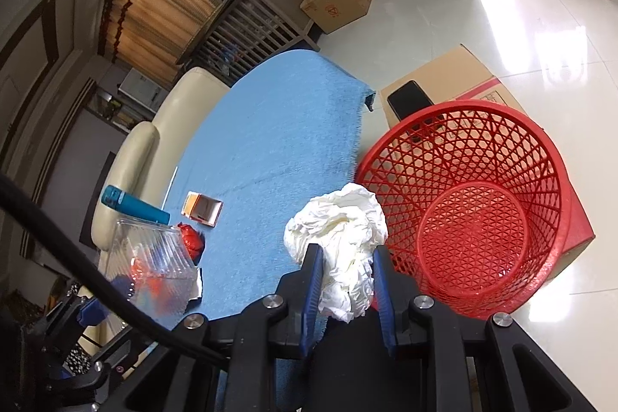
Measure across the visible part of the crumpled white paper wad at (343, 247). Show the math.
Actual size ≈ 5.4 cm
Edges: (318, 196), (371, 303)
Apparent size = √((371 − 318)² + (303 − 196)²) = 119 px
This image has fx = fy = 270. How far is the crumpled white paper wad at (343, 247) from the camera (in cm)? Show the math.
Distance from the camera = focal length × actual size ÷ apparent size = 270 × 5.4 ÷ 119 = 12.3 cm
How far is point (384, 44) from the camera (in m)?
1.491
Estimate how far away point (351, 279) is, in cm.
10.3
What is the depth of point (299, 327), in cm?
7.0
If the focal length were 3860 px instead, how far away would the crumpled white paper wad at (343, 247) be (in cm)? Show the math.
Distance from the camera = focal length × actual size ÷ apparent size = 3860 × 5.4 ÷ 119 = 175.2 cm
